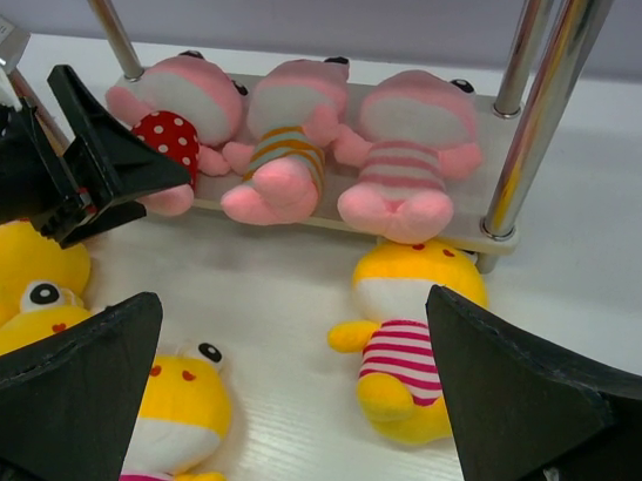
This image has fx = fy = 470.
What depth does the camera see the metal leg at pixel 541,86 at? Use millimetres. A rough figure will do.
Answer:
287 millimeters
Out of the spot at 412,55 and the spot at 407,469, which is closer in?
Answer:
the spot at 407,469
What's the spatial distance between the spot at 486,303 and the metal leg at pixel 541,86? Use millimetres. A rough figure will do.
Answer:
186 millimeters
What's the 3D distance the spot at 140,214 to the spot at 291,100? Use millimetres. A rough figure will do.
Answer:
177 millimeters
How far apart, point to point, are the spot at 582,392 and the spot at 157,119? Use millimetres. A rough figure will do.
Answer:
442 millimeters
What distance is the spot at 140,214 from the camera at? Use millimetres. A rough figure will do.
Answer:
433 millimeters
